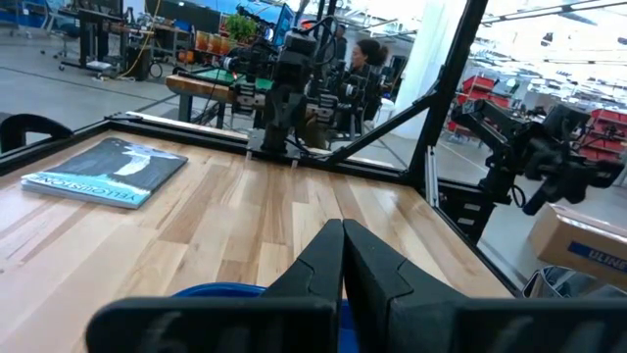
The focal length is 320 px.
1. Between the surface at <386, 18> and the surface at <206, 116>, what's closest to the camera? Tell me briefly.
The surface at <206, 116>, by the look of it.
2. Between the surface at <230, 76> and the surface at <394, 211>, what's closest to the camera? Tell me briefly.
The surface at <394, 211>, by the look of it.
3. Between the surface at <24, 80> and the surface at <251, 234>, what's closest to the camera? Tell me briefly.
The surface at <251, 234>, by the look of it.
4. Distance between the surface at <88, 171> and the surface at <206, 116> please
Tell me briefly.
approx 6.2 feet
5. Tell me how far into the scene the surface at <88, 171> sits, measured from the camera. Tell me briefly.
Estimated at 1.6 feet.
